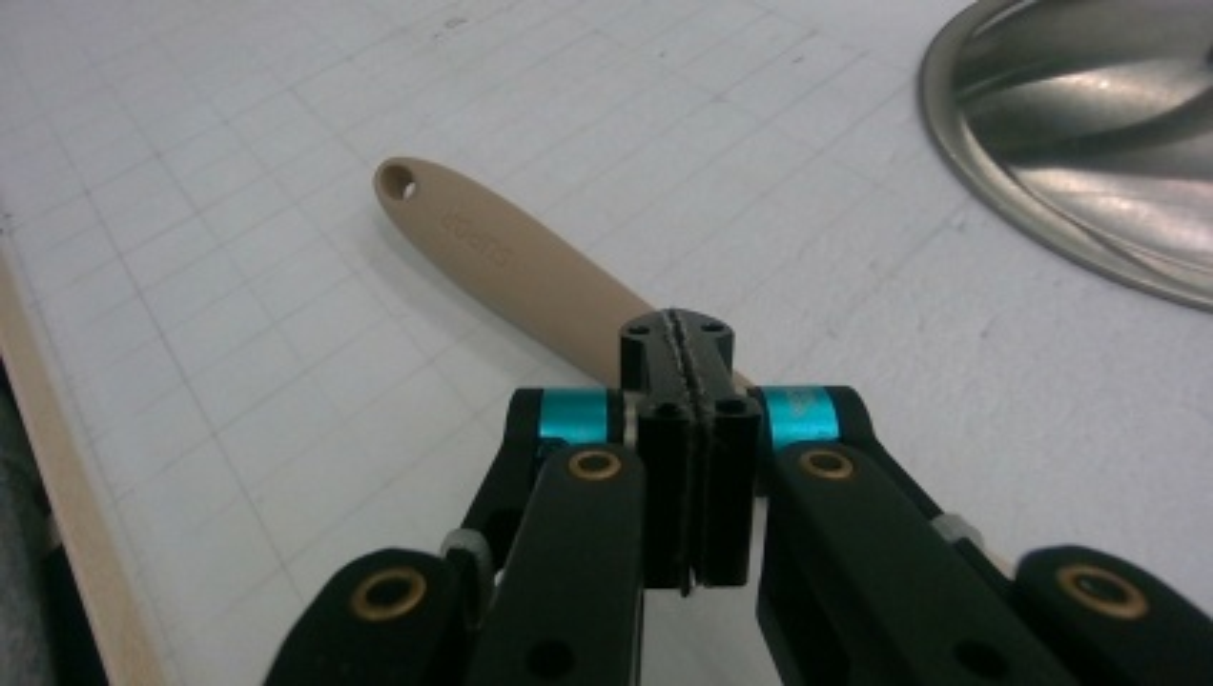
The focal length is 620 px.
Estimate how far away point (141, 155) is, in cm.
20.7
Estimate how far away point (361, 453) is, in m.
0.136
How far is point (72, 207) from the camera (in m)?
0.195
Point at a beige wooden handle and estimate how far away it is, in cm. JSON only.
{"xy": [524, 272], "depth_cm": 13.8}
